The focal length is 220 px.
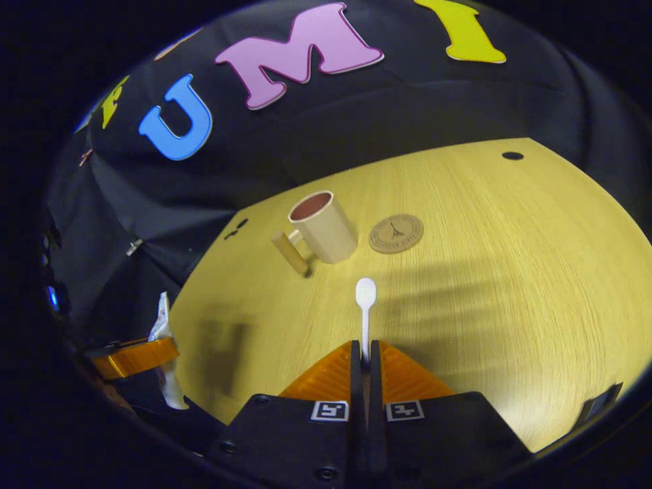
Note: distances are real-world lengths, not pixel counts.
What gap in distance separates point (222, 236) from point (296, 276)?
549 mm

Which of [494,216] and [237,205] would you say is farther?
[237,205]

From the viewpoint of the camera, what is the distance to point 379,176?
51.1cm

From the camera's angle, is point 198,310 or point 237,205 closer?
point 198,310

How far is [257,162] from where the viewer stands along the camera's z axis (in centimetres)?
61.9

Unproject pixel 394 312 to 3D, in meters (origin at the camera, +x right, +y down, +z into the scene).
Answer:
(0.076, 0.089, 0.227)

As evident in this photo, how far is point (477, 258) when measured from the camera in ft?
0.712

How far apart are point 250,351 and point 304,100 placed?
61.4 centimetres

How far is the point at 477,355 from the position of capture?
0.457 feet

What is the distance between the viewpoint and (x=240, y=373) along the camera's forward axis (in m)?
0.265

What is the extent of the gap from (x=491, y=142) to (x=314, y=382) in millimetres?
686

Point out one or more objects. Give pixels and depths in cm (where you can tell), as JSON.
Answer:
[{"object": "toothbrush", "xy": [365, 309]}, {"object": "cup", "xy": [322, 226], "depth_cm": 30.3}]

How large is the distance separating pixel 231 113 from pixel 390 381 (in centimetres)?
68.8

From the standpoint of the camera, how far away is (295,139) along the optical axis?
1.776 ft

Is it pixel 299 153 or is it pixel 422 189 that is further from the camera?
pixel 299 153

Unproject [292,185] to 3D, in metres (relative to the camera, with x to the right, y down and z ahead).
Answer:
(-0.117, -0.223, 0.703)

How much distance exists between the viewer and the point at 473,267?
8.33 inches

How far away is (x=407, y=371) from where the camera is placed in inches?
3.46
